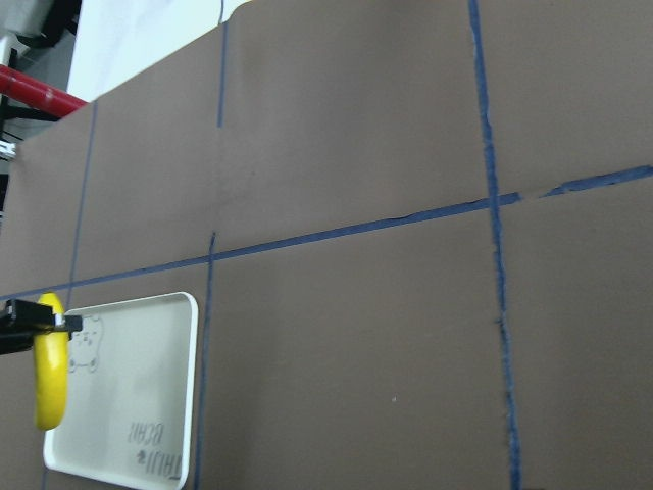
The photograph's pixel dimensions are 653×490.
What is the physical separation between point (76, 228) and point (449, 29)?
78.6 cm

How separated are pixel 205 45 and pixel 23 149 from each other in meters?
0.69

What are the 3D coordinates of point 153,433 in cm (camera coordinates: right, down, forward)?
(-24.7, 26.9, 66.8)

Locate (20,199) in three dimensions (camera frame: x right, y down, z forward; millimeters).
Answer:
(-739, -106, 1133)

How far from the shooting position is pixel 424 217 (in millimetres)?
488

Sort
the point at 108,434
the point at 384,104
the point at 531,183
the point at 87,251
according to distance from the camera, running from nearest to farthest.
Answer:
the point at 531,183 → the point at 384,104 → the point at 108,434 → the point at 87,251

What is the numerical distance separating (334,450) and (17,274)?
2.986 feet

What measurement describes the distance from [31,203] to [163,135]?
19.64 inches

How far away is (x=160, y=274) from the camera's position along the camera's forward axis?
738 mm

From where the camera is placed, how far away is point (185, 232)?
0.72m

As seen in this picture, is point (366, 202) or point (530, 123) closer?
point (530, 123)

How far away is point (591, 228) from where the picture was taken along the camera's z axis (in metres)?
0.40

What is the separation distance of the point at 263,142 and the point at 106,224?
395 mm

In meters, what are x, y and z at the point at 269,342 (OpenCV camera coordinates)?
(-0.071, 0.121, 0.578)

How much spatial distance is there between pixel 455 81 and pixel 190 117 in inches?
18.05

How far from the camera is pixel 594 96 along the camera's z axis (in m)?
0.41

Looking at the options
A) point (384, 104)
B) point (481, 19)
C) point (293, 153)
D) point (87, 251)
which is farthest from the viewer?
point (87, 251)

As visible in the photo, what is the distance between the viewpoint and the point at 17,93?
1.09m

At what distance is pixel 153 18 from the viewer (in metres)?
1.11

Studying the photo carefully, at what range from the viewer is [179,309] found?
0.69 m

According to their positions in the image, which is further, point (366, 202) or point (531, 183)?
point (366, 202)

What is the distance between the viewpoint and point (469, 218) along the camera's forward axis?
1.504ft

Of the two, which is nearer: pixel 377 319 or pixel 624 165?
pixel 624 165
